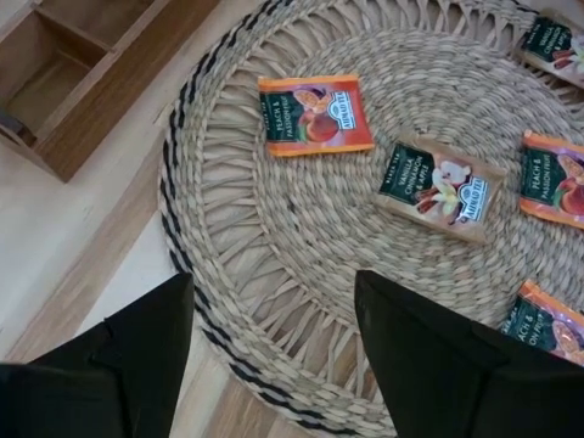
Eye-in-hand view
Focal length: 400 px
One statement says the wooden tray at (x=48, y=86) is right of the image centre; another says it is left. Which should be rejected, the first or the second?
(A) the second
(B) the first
B

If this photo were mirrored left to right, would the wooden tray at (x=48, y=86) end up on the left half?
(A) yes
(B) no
B

